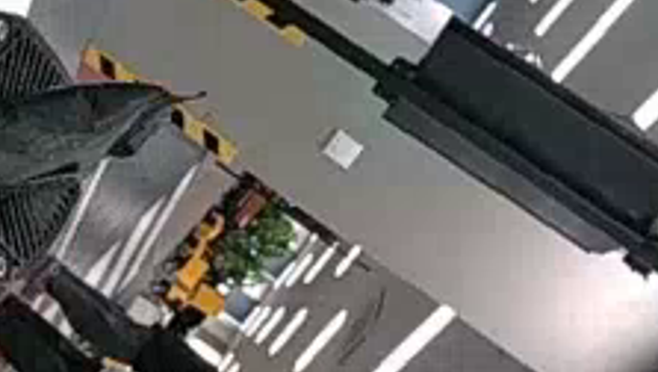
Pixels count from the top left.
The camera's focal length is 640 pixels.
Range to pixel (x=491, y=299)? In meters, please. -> 2.619 m.
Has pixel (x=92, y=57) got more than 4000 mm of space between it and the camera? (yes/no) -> No.
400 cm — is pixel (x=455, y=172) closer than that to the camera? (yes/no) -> Yes.
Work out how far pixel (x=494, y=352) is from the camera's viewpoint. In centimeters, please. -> 395.1 cm.
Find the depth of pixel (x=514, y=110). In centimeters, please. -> 163.9 cm.
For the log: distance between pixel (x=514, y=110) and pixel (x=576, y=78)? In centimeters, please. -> 442.2 cm.
